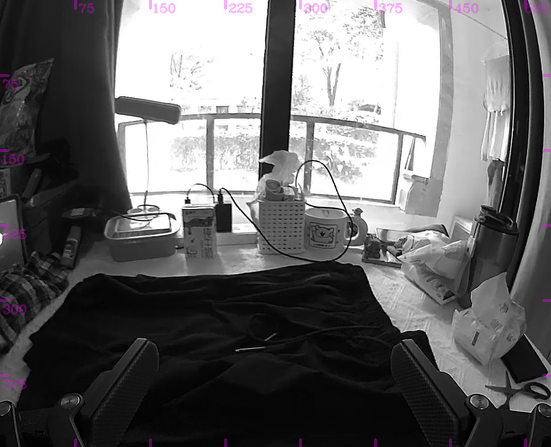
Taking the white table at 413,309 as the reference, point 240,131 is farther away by 170.5 centimetres.
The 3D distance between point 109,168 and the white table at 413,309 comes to 68.4 centimetres.
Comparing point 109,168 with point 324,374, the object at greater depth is point 109,168.
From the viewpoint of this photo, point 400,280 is 47.5 centimetres away.
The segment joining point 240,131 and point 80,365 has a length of 205.3 centimetres.
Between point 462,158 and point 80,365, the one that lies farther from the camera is point 462,158.
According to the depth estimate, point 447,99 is 178.3 centimetres from the camera.
